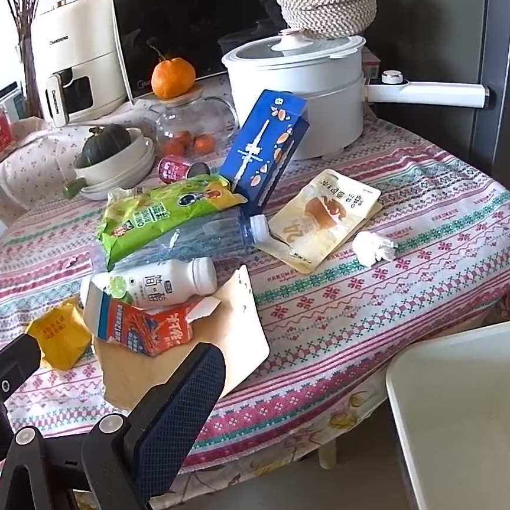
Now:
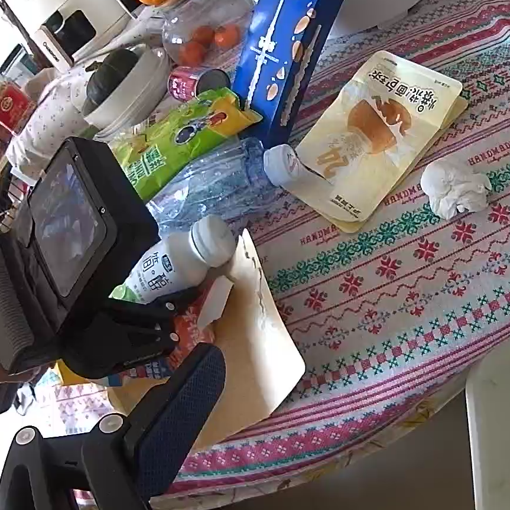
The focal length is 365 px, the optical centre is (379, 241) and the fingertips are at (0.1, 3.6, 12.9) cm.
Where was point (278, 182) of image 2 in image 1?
[256, 240]
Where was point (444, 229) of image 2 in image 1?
[367, 272]
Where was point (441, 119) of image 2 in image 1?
[366, 212]
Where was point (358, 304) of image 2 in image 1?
[310, 313]
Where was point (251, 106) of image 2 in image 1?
[236, 190]
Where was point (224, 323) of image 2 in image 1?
[204, 323]
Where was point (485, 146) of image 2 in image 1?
[393, 229]
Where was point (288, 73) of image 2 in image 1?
[269, 169]
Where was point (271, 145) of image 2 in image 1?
[255, 214]
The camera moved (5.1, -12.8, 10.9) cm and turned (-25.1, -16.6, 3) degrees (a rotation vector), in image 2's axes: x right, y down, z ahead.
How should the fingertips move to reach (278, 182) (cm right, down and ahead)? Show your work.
Same point in image 1: (256, 240)
Lens distortion: small
With the camera's turn undone = (256, 240) rotated by (25.1, 16.6, -3) degrees = (357, 77)
Shift in y = 77 - 182 = -105 px
Pixels from centre = 77 - 241 = -164 px
Depth = (focal length * move down - pixels from centre * move ahead) / shift = (365 * (-12.8) - (-164) * 10.9) / (-105) = (-4672 - (-1787.6)) / (-105) = -2884.4 / (-105) = 27.5 cm
Right of the camera: about -7.9 cm
Down from the camera: about -4.6 cm
Offset = (right, down, depth) - fingertips = (-7.9, -4.6, 27.5) - (0.1, 3.6, 12.9) = (-8.0, -8.2, 14.6) cm
Is that point where the fingertips would close? no
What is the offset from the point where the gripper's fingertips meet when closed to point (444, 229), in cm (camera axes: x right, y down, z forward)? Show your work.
Same point in image 1: (367, 272)
Lens distortion: small
With the camera's turn undone = (367, 272) rotated by (25.1, 16.6, -3) degrees = (477, 101)
Shift in y = 101 - 229 = -128 px
Pixels from centre = 101 - 241 = -140 px
Depth = (focal length * move down - pixels from centre * move ahead) / shift = (365 * (-12.8) - (-140) * 10.9) / (-128) = (-4672 - (-1526)) / (-128) = -3146 / (-128) = 24.6 cm
Right of the camera = (x - centre x) * depth / focal length = (444 - 379) * 24.6 / 365 = 4.4 cm
Down from the camera = (y - centre y) * depth / focal length = (229 - 241) * 24.6 / 365 = -0.8 cm
Offset = (right, down, depth) - fingertips = (4.4, -0.8, 24.6) - (0.1, 3.6, 12.9) = (4.3, -4.4, 11.7) cm
Is that point where the fingertips would close? no
